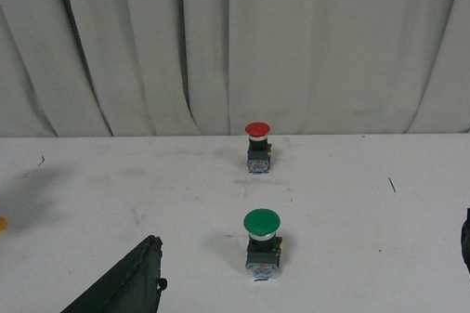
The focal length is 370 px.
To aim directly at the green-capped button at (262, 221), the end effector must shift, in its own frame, down.
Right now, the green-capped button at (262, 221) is 29.1 centimeters from the gripper tips.
